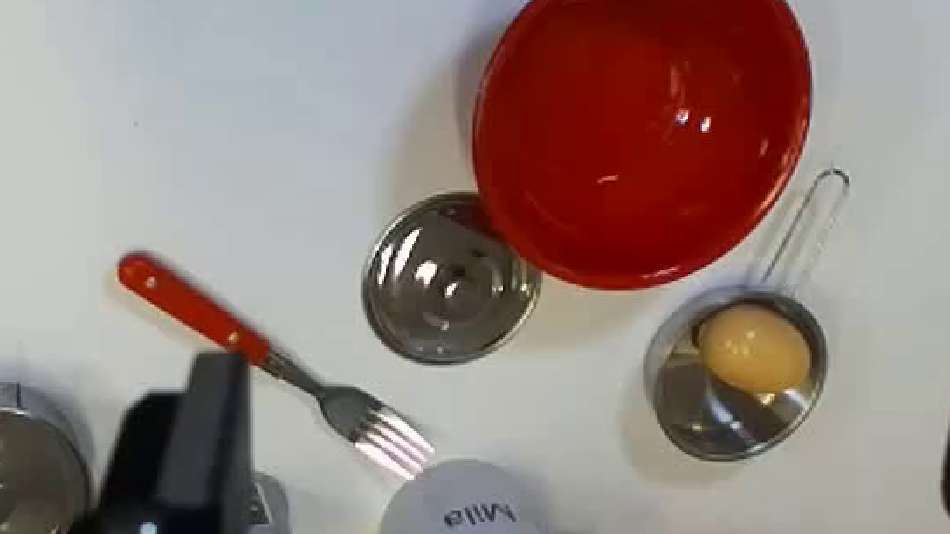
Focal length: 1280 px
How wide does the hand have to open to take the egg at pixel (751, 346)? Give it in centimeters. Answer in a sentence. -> From the image, the width of the egg at pixel (751, 346) is estimated at 5.6 cm.
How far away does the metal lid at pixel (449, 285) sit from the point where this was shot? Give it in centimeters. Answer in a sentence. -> The metal lid at pixel (449, 285) has a depth from the camera of 64.0 cm.
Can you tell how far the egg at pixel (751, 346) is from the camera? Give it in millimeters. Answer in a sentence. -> Seen from the camera, the egg at pixel (751, 346) lies at a depth of 661 mm.
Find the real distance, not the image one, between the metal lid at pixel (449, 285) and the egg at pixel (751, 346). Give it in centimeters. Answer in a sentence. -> The egg at pixel (751, 346) lies at a distance from the metal lid at pixel (449, 285) of about 16.2 cm.
